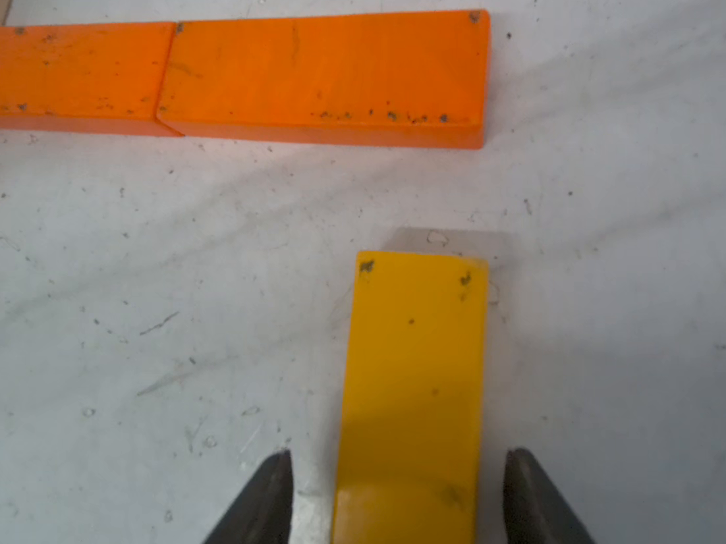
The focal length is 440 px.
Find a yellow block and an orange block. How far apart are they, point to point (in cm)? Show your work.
Yellow block: pixel (404, 515), depth ≈ 8.5 cm
Orange block: pixel (356, 79), depth ≈ 10.8 cm
Gap in the image plane ≈ 8.5 cm
Depth gap = 10.8 - 8.5 = 2.3 cm
Straight-line distance = √(gap in the image plane² + depth gap²) = √(8.5² + 2.3²) = 8.8 cm
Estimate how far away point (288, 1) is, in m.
0.131
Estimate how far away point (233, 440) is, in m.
0.111
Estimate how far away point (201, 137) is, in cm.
13.0
